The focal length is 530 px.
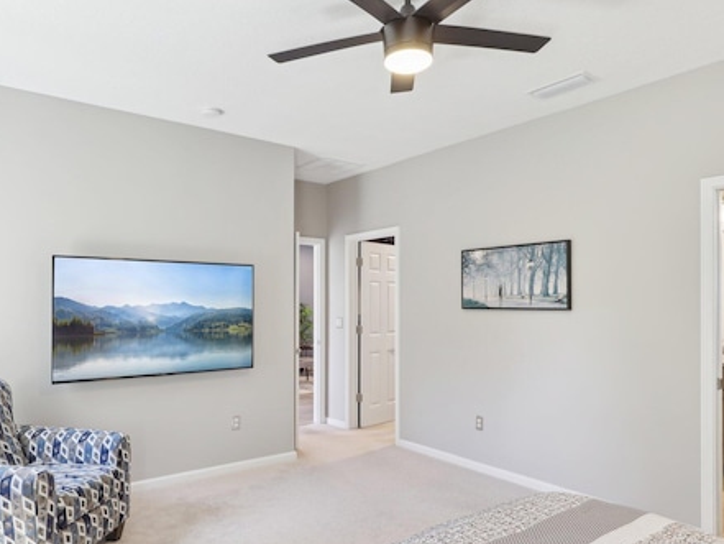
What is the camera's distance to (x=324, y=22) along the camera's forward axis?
102 inches

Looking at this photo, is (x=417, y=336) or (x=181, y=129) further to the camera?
(x=417, y=336)

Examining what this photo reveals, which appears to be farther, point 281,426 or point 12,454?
point 281,426

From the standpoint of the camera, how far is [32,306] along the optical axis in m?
3.31

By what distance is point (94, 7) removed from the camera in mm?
2418

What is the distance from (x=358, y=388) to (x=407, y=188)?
2.24 metres

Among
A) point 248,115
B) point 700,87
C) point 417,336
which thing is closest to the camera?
point 700,87

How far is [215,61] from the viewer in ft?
9.75

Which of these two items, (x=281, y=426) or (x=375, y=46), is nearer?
(x=375, y=46)

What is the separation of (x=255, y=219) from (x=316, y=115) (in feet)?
3.39

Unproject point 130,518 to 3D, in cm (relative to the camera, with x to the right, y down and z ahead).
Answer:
(-145, 154, 313)

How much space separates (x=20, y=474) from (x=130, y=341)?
1.46m

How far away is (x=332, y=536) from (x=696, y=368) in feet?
7.66

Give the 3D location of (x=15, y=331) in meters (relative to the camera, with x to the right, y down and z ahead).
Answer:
(-2.24, 0.38, 3.24)

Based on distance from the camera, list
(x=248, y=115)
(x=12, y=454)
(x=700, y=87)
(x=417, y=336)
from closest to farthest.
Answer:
1. (x=12, y=454)
2. (x=700, y=87)
3. (x=248, y=115)
4. (x=417, y=336)

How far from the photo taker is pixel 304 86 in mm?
3328

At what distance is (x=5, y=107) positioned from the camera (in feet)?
10.8

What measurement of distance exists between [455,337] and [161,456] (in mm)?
2546

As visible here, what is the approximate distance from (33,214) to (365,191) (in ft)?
10.2

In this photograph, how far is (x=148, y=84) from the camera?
3267mm

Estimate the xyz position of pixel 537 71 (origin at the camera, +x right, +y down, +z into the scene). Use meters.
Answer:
(1.02, -1.17, 3.21)

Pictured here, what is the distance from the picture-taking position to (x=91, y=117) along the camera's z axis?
3600 mm

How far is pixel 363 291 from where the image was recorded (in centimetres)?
581
